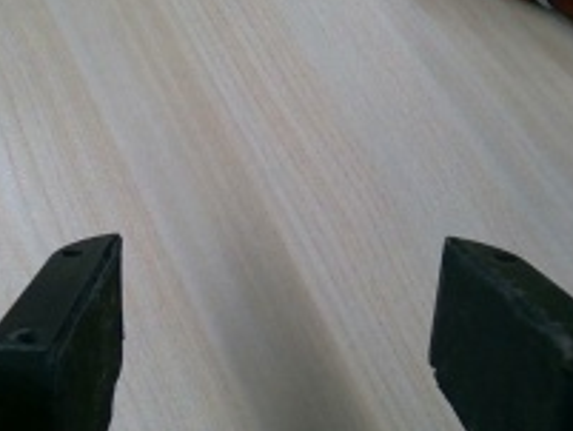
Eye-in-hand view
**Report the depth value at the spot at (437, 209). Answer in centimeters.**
Around 16.2 cm.

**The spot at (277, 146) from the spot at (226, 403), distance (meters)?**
That's roughly 0.067 m.

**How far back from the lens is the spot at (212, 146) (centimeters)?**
16.6 cm.

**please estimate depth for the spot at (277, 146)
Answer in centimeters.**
I'd estimate 16.6 cm.

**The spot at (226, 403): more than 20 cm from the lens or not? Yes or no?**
no

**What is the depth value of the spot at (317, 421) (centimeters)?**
It's roughly 14.9 cm from the lens.

